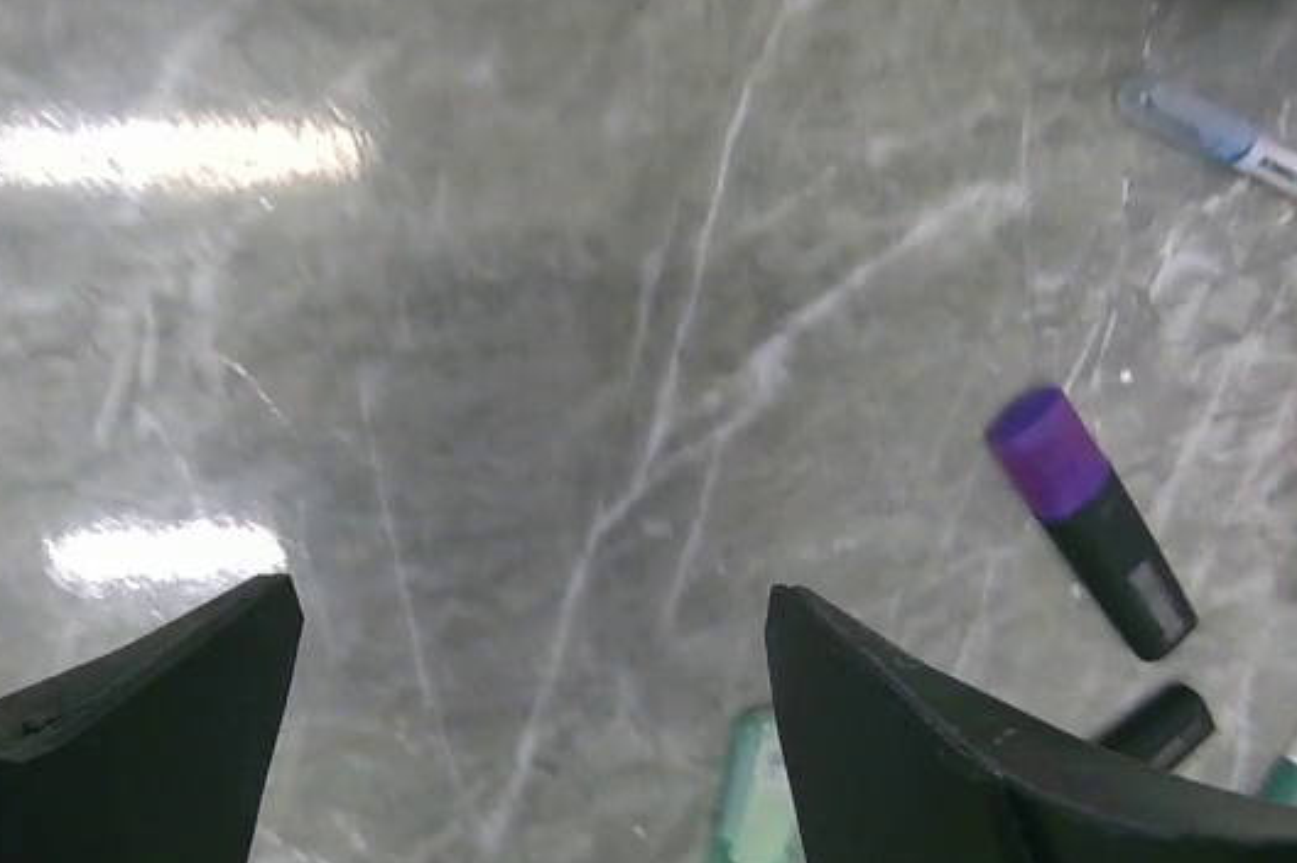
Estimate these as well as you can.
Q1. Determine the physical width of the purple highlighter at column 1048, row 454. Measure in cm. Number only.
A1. 2.5

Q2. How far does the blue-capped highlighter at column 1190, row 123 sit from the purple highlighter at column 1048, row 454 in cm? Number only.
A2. 10.1

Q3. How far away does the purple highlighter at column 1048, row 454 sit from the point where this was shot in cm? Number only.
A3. 27.9

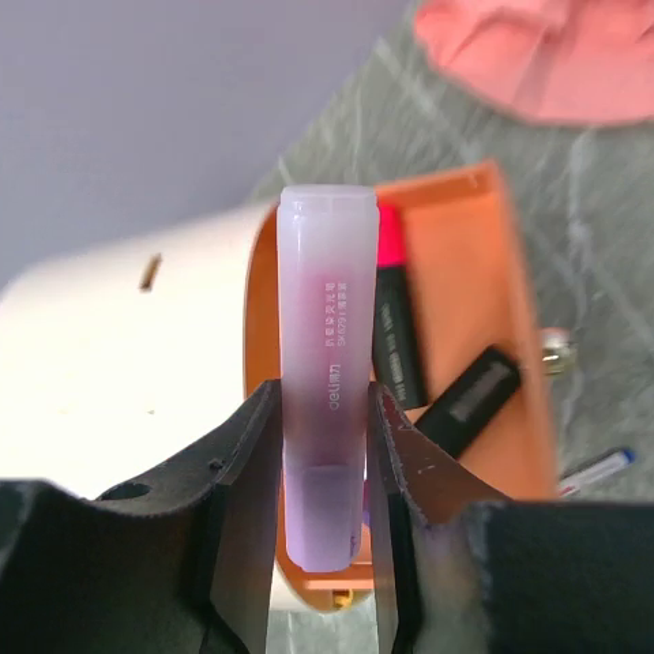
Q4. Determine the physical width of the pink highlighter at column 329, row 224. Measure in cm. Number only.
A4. 2.3

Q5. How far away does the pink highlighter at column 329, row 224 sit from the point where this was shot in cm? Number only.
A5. 12.8

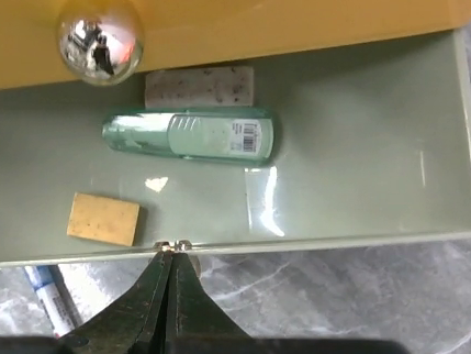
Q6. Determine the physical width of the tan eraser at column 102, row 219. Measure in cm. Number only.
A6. 2.2

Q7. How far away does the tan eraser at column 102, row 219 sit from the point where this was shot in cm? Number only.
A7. 22.1

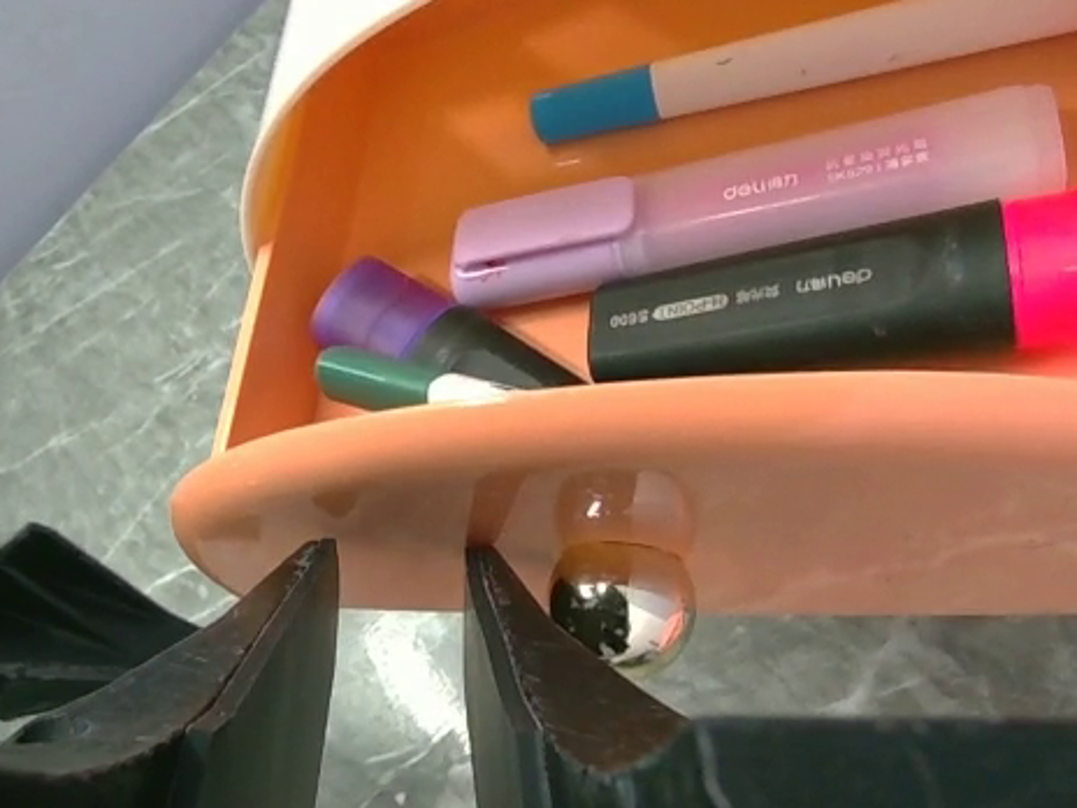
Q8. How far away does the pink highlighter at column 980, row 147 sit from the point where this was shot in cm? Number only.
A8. 15.9

